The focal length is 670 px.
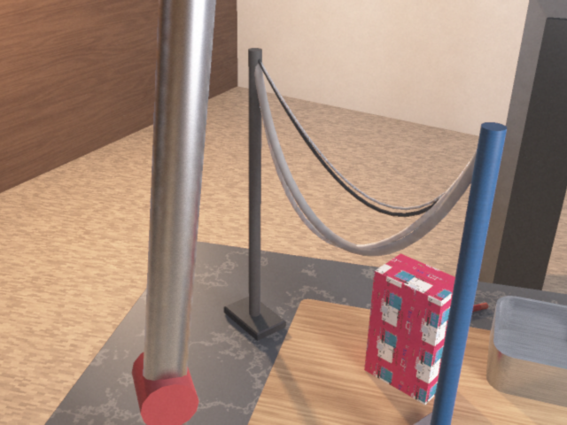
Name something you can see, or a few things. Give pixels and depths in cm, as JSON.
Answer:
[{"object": "box", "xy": [408, 326], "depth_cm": 87.3}, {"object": "bin", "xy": [565, 347], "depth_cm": 101.2}]

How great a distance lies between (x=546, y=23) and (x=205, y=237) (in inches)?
63.38

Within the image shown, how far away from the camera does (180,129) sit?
22.67 inches

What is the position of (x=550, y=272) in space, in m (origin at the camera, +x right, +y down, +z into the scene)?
(1.065, 0.239, 2.658)

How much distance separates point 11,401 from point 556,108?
1770 millimetres

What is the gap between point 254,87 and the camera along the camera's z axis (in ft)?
2.860

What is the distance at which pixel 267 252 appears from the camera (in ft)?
4.077

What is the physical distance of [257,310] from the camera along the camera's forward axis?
1.040m

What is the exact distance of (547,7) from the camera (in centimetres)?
186.3

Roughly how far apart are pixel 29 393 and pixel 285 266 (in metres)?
1.188

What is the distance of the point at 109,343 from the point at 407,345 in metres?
0.440

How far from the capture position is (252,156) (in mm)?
918

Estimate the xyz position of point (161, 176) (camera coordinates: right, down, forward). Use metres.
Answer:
(-0.108, -0.032, 0.598)

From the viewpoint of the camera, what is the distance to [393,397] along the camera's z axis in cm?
91.3

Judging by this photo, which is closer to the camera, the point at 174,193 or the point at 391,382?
the point at 174,193

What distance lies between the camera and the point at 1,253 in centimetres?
269.2

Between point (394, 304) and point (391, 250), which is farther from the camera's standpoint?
point (394, 304)

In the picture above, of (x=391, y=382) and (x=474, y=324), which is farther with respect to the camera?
(x=474, y=324)
